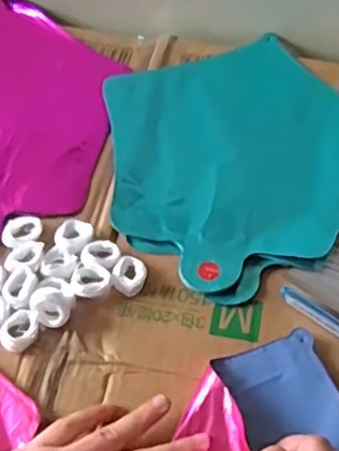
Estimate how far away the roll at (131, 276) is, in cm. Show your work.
Edge pixels: (130, 255), (130, 297)
True size ≈ 2.9 cm
Size in the image = 297 - 255 = 42 px
Focal length ≈ 680 px
Distance = focal length * true size / size in the image = 680 * 2.9 / 42 = 47.0 cm
